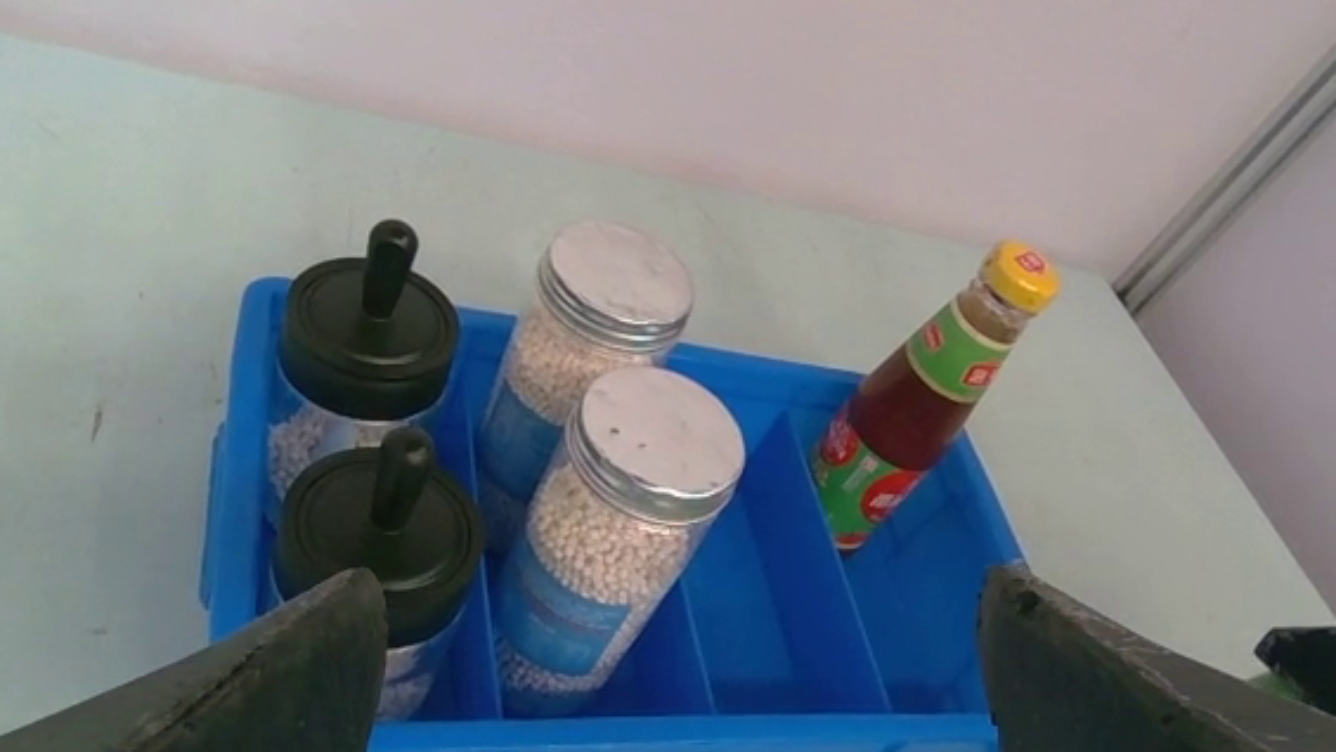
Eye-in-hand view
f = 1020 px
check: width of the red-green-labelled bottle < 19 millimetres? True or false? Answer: false
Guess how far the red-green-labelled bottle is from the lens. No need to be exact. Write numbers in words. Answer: four hundred sixty-nine millimetres
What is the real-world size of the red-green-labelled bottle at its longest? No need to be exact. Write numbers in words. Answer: one hundred fifty-eight millimetres
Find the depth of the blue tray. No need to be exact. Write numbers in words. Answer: four hundred seventy-four millimetres
